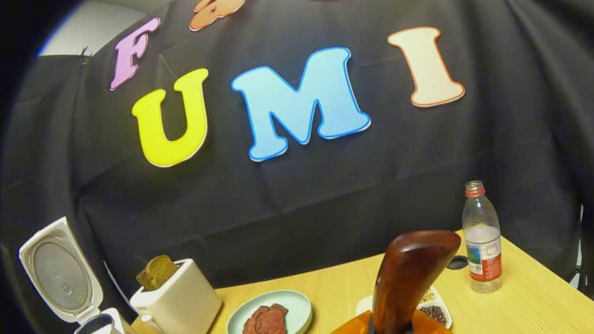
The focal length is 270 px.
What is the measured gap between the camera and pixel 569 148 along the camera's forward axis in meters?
0.394

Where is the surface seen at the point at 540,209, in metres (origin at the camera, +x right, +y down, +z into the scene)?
(0.662, 0.120, 0.484)

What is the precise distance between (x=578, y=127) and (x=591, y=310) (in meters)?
0.507

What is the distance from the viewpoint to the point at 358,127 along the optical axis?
73.5 cm

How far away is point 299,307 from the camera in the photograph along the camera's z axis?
49.5 cm

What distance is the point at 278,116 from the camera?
78.0 cm

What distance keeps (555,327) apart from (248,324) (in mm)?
592

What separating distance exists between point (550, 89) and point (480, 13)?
0.405 m

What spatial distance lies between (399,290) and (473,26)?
95.0 cm

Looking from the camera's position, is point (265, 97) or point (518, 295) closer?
point (518, 295)

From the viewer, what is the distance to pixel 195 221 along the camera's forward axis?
0.845 m

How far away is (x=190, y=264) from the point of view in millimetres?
593

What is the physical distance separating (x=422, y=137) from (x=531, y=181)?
360 millimetres

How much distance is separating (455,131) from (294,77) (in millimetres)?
523

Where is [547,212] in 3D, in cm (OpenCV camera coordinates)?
(67.4, 12.5, 46.2)

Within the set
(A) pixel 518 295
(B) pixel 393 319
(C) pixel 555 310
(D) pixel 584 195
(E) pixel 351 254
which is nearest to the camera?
(B) pixel 393 319

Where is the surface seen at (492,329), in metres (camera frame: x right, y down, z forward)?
(0.265, 0.273, 0.230)

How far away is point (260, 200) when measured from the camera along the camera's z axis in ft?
2.633

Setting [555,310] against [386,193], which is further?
[386,193]

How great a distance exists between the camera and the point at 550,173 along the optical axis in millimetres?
459

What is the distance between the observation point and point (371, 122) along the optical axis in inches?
28.62

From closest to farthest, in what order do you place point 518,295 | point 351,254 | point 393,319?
point 393,319 → point 518,295 → point 351,254

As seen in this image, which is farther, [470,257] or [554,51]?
[554,51]
